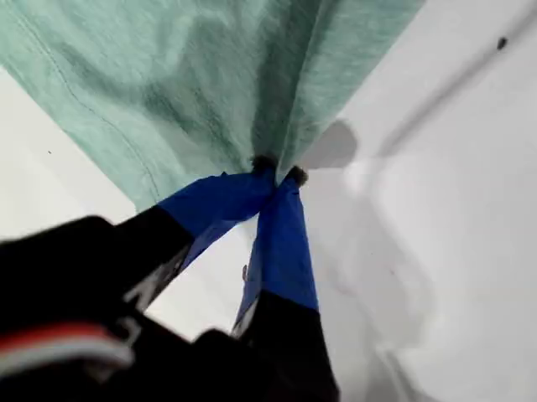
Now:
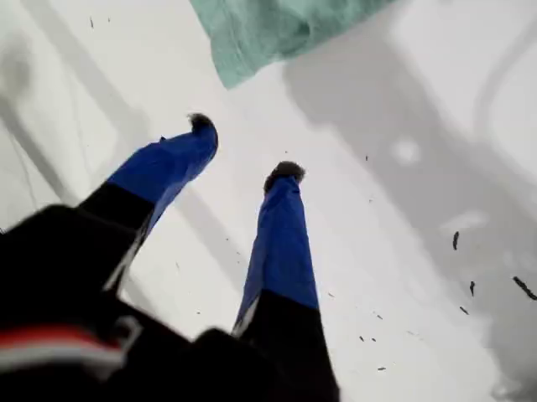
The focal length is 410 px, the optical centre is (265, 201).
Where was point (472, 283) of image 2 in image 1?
hidden
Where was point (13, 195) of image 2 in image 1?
out of view
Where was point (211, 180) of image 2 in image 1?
out of view
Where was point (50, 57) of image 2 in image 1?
out of view
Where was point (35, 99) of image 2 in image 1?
out of view
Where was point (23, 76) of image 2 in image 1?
out of view
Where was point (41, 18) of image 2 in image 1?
out of view
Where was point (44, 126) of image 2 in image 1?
out of view
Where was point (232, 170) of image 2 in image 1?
out of view
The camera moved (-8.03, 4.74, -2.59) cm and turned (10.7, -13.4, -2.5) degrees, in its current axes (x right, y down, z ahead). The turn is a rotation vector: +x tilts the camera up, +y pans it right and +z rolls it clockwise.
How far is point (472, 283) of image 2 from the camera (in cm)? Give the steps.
Same point in image 1: hidden, so can't triangulate
Depth by eye ≈ 23.8 cm
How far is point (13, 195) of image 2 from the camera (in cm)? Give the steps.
Same point in image 1: out of view, so can't triangulate
Depth by eye ≈ 50.8 cm
